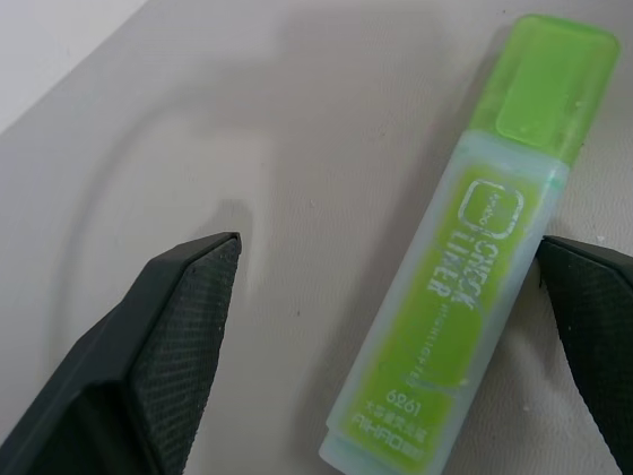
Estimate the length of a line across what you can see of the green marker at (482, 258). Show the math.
Real size ≈ 2.3 cm
Edges: (417, 230), (524, 276)
Size in the image = √((524 - 417)² + (276 - 230)²) = 116 px
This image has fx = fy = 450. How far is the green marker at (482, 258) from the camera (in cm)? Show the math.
Depth = focal length · real size / size in the image = 450 · 2.3 / 116 = 8.9 cm
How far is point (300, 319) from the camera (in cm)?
10.9
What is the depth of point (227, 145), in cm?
13.1
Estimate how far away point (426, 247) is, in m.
0.091
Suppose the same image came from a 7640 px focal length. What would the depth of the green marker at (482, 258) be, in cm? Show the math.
Depth = focal length · real size / size in the image = 7640 · 2.3 / 116 = 151.5 cm
